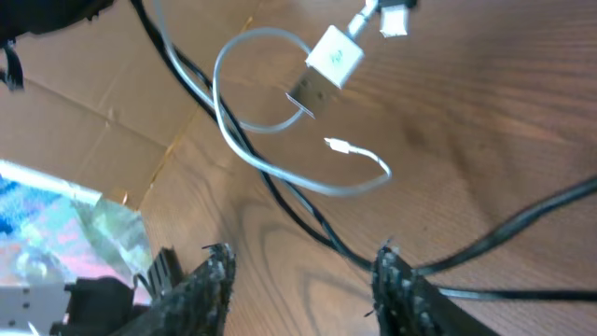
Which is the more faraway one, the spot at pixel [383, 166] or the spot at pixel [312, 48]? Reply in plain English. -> The spot at pixel [312, 48] is the farther one.
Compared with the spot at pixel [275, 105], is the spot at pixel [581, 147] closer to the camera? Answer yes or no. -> Yes.
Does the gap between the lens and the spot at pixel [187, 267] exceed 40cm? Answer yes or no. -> Yes.
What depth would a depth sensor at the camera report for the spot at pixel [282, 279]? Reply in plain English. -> Approximately 36.4cm.
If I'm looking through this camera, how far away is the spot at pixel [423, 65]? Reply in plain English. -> About 35.0cm.
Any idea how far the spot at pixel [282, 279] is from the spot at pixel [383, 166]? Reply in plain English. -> Approximately 18.0cm.
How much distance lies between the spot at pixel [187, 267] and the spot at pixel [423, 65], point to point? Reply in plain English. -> Around 48.9cm, point to point.
